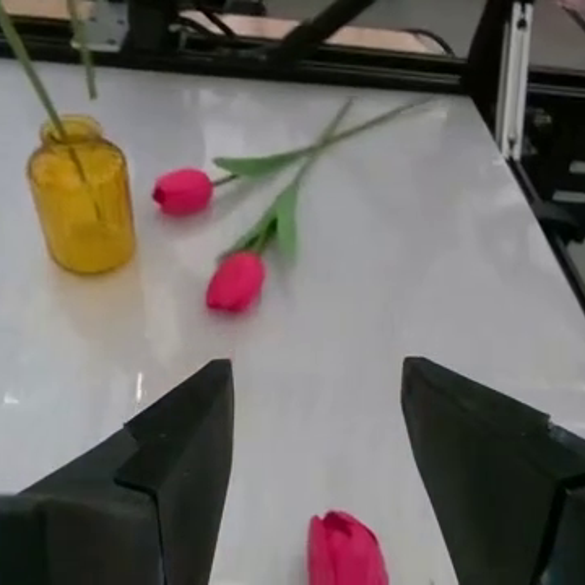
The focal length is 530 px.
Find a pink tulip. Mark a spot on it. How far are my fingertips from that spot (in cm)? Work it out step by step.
Where the fingertips would meet: pixel (314, 389), depth ≈ 11.0 cm
Pink tulip: pixel (346, 561), depth ≈ 22.6 cm
Forward = object depth − fingertip depth = 22.6 − 11.0 = 11.6 cm
Right of the fingertips ≈ 2.5 cm
Down from the fingertips ≈ 9.5 cm
Distance = √(forward² + right² + down²) = √(11.6² + 2.5² + 9.5²) = 15.2 cm
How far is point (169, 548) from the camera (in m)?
0.067
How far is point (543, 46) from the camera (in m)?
2.989
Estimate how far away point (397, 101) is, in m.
0.581
